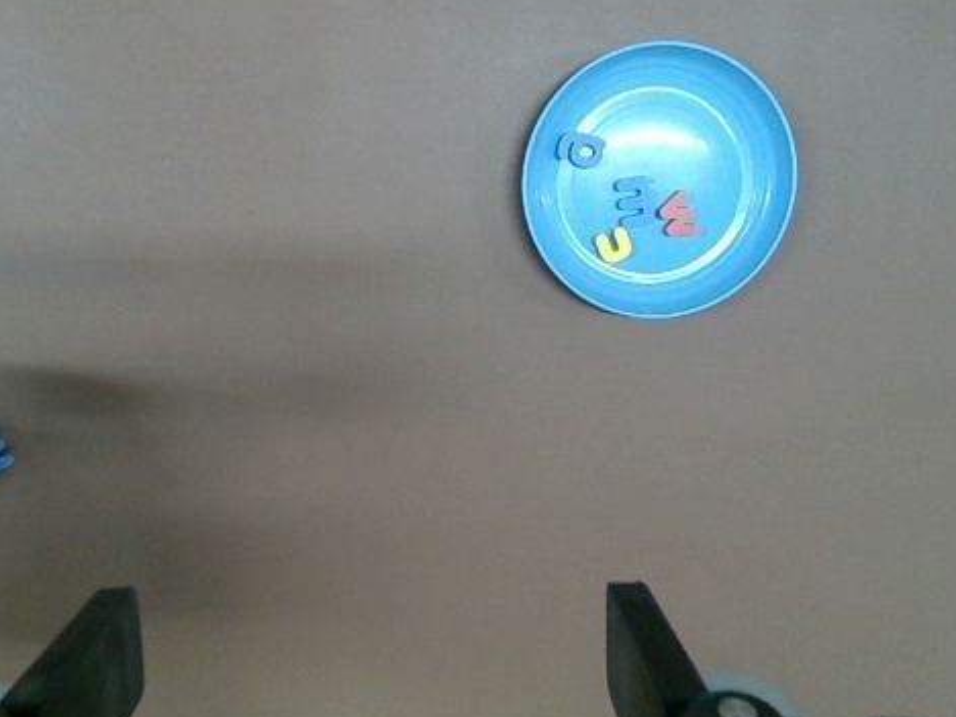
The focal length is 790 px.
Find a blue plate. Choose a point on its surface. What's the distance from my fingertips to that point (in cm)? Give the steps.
Where the fingertips would meet: at (375, 595), depth ≈ 16.4 cm
Blue plate: at (730, 223), depth ≈ 58.3 cm
Forward = object depth - fingertip depth = 58.3 - 16.4 = 41.9 cm
Right of the fingertips ≈ 23.5 cm
Down from the fingertips ≈ -12.2 cm
Distance = √(forward² + right² + down²) = √(41.9² + 23.5² + (-12.2)²) = 49.6 cm
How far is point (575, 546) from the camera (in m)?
0.640
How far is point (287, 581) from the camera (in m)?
0.651
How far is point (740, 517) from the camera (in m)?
0.633
